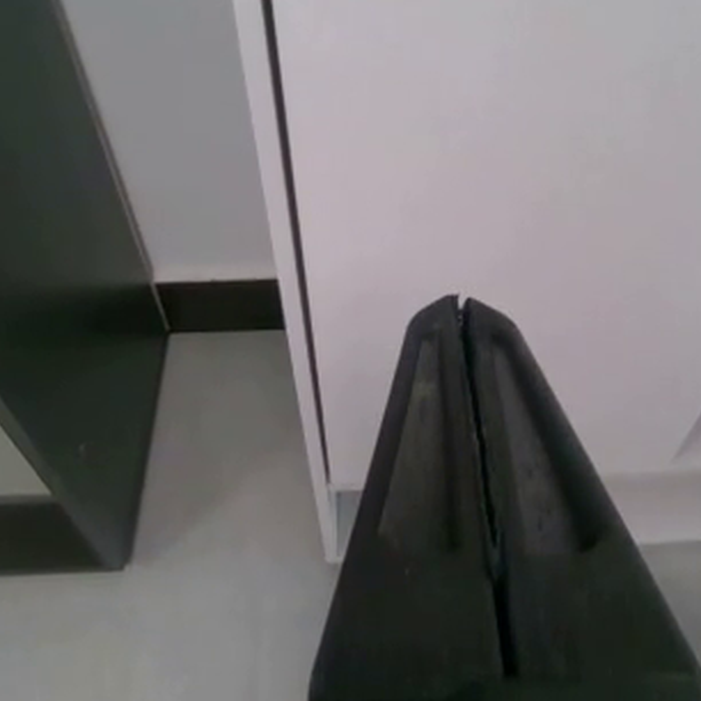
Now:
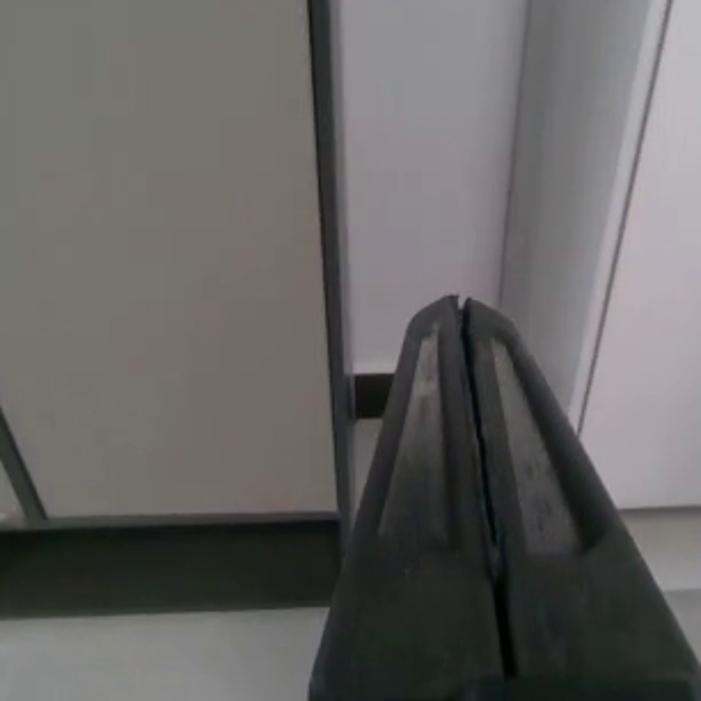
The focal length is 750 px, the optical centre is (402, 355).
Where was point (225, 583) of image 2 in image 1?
out of view
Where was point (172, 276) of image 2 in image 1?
out of view
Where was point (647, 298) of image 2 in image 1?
[362, 274]
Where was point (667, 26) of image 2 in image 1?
out of view
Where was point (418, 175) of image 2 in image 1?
[173, 44]
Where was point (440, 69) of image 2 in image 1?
out of view
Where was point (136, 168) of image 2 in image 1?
out of view
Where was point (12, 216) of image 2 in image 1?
out of view
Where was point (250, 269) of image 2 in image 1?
out of view
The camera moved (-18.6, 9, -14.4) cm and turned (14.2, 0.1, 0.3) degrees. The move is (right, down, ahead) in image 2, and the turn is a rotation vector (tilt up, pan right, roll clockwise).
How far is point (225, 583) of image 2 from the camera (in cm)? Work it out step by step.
In image 1: out of view, so can't triangulate
Depth ≈ 69.4 cm
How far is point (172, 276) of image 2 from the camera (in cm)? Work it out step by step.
In image 1: out of view, so can't triangulate
Depth ≈ 47.0 cm
